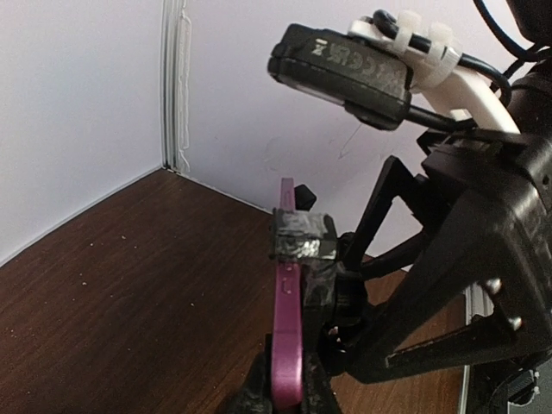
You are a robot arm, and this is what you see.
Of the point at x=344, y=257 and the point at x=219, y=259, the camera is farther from the point at x=219, y=259.
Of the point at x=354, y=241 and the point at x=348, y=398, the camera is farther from the point at x=348, y=398.
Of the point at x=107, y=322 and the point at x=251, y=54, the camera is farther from the point at x=251, y=54.
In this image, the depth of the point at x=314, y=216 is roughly 11 centimeters.
